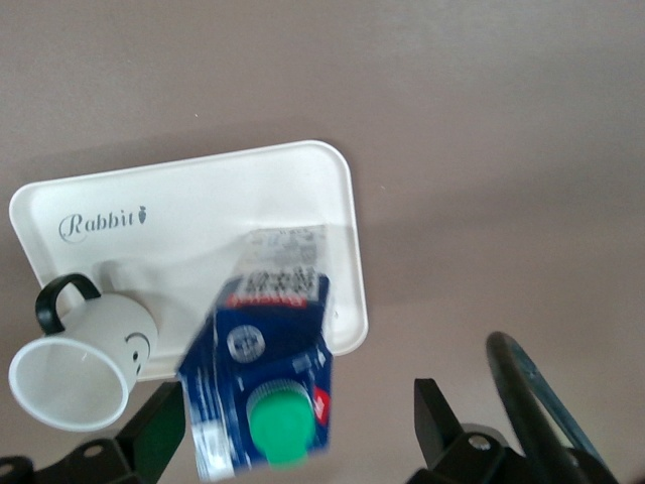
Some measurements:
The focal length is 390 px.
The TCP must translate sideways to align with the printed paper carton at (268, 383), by 1.3cm left.
